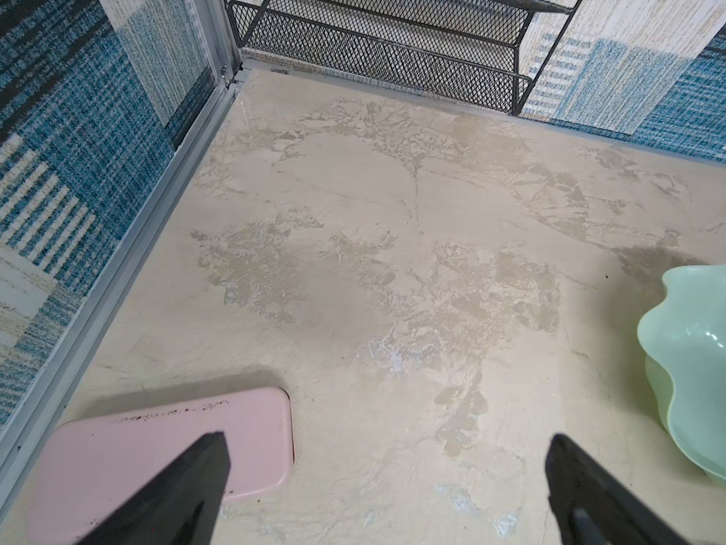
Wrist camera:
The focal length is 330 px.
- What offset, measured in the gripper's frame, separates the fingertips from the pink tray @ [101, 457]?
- 19.0 cm left, then 12.4 cm down, then 8.8 cm forward
